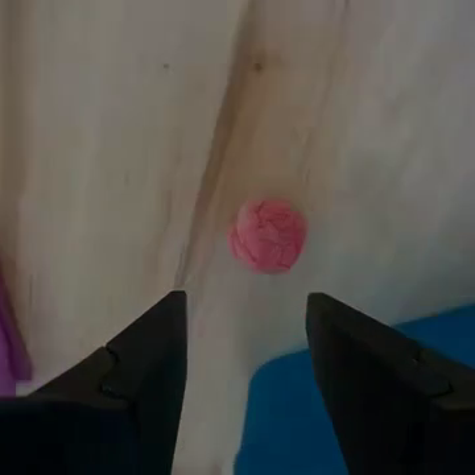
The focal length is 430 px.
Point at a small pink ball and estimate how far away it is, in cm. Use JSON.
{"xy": [268, 235], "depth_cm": 15.8}
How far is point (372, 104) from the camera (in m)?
0.148
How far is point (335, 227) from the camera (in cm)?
16.4
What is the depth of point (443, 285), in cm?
17.1
